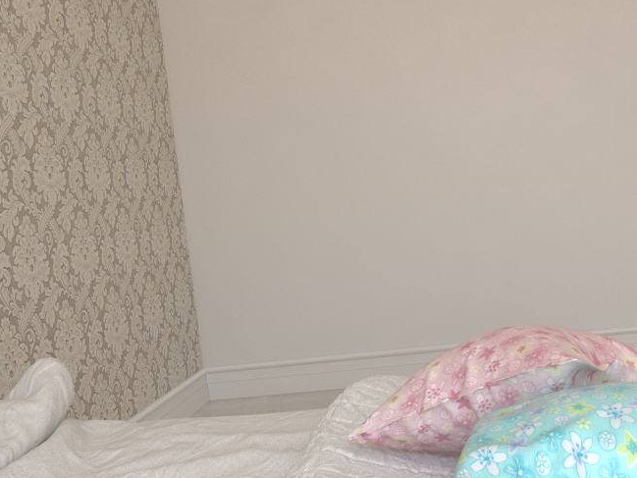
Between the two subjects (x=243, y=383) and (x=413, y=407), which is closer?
(x=413, y=407)

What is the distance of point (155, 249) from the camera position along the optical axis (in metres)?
3.73

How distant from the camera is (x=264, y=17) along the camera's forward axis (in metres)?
4.00

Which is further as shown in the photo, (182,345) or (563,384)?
(182,345)

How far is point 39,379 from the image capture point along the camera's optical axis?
1.69 m

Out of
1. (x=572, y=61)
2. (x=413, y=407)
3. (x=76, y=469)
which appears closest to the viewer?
(x=413, y=407)

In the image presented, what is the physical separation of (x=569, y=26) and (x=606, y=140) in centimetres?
53

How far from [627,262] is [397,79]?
130cm

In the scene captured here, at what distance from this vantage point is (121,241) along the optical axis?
3389 millimetres

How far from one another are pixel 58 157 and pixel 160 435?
5.32 ft

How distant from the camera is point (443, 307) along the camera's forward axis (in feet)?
12.9

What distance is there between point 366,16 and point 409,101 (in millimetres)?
442

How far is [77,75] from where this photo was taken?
315cm

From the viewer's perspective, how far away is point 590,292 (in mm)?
3824

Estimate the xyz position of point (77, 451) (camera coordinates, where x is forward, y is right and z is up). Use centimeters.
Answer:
(152, -42, -37)

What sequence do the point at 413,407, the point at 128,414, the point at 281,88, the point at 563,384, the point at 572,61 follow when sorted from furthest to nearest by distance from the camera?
the point at 281,88 → the point at 572,61 → the point at 128,414 → the point at 413,407 → the point at 563,384

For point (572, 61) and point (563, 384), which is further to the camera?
point (572, 61)

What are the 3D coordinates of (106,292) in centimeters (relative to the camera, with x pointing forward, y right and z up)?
(321, -78, -20)

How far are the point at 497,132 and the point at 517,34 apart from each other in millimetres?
445

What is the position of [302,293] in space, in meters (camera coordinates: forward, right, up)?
(4.06, -0.07, -0.25)

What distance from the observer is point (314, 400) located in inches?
153

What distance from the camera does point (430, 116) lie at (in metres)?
3.89

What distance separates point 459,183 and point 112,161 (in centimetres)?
153
